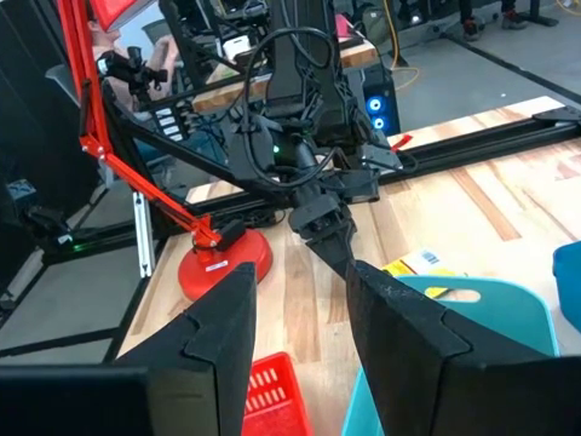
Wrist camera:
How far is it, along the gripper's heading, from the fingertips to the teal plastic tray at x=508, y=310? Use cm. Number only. 19.7
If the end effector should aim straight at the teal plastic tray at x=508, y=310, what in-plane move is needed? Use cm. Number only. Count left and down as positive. (-19.6, 14.1)
